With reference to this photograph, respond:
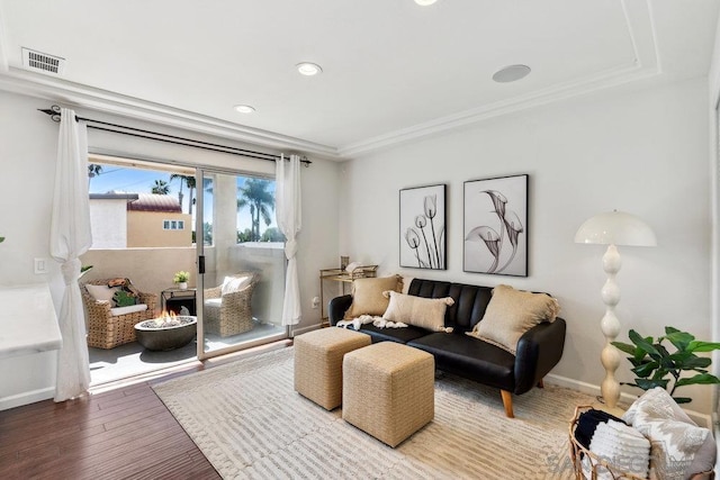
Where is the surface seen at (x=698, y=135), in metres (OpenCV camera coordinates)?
(2.36, -0.73, 2.30)

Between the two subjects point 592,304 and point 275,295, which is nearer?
point 592,304

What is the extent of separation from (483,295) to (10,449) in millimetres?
3661

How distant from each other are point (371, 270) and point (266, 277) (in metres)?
1.39

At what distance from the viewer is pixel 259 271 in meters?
4.18

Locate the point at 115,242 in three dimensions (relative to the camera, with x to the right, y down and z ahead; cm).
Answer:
(-444, 4, 600)

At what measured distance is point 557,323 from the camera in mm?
2662

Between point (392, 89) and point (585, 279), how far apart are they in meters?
2.27

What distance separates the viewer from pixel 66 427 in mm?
2342

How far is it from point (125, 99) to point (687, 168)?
14.5 feet

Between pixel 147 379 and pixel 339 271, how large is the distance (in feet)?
8.52

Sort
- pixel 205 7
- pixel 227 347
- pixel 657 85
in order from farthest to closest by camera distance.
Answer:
pixel 227 347, pixel 657 85, pixel 205 7

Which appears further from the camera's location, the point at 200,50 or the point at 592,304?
the point at 592,304

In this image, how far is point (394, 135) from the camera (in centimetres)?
391

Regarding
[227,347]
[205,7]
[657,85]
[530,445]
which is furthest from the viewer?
[227,347]

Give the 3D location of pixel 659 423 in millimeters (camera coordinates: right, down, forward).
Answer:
(1168, 715, 1289)

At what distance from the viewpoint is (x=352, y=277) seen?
14.1ft

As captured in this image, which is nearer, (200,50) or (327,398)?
(200,50)

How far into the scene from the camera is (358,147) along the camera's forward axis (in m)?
4.38

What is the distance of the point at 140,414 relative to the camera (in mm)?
2531

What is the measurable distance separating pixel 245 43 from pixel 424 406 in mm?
2644

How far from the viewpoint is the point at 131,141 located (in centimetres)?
316

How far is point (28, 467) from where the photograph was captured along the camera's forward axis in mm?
1941
